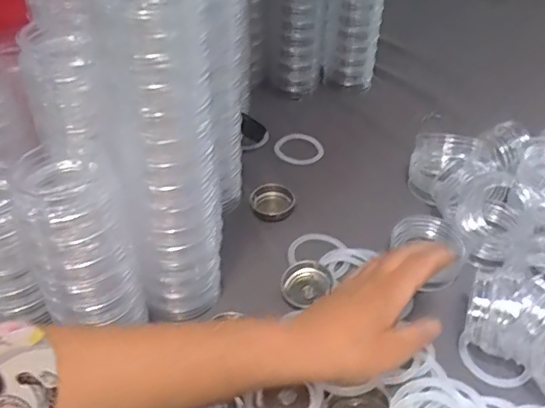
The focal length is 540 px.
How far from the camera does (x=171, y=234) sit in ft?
1.279

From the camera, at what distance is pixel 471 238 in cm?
51.4

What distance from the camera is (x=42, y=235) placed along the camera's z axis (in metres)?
0.336

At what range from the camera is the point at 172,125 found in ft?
1.098

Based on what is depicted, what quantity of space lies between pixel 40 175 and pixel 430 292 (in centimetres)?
34.1

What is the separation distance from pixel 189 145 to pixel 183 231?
72 mm

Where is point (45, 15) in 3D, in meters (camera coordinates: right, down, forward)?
(-0.169, -0.140, 0.402)

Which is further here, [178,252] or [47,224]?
[178,252]

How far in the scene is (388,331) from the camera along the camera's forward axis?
1.124 feet

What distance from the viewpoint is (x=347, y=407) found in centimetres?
40.0

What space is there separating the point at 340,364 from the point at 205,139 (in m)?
0.166

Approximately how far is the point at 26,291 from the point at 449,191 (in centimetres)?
38.7

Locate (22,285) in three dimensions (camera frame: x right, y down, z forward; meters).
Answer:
(-0.190, 0.062, 0.412)

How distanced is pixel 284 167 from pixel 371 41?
241 millimetres

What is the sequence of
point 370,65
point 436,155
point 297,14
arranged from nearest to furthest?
point 436,155, point 297,14, point 370,65

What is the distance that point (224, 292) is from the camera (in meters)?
0.496

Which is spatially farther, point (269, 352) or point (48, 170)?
point (48, 170)

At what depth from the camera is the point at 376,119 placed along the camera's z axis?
69.0 cm

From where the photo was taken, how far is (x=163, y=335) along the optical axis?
312 millimetres

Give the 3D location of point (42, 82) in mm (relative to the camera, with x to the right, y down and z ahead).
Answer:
(-154, -81, 361)

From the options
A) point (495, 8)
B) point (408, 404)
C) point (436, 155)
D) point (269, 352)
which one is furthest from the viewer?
point (495, 8)

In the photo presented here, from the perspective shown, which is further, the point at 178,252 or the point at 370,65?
the point at 370,65

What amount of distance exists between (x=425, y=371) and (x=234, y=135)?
0.269m
